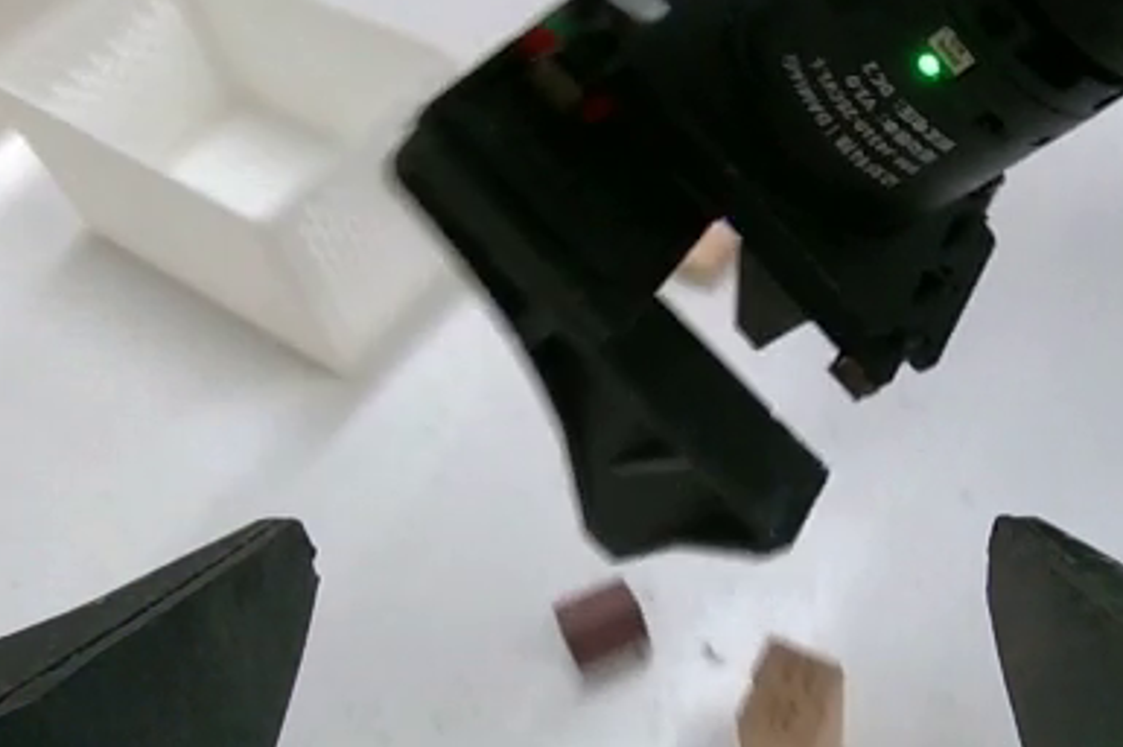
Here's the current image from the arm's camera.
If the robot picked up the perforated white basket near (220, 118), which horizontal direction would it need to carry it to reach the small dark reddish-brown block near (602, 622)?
right

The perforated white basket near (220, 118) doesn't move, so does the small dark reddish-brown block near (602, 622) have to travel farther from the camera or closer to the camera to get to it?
farther

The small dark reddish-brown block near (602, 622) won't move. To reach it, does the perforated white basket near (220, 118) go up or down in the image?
down

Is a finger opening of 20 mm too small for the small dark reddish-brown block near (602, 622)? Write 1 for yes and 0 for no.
1

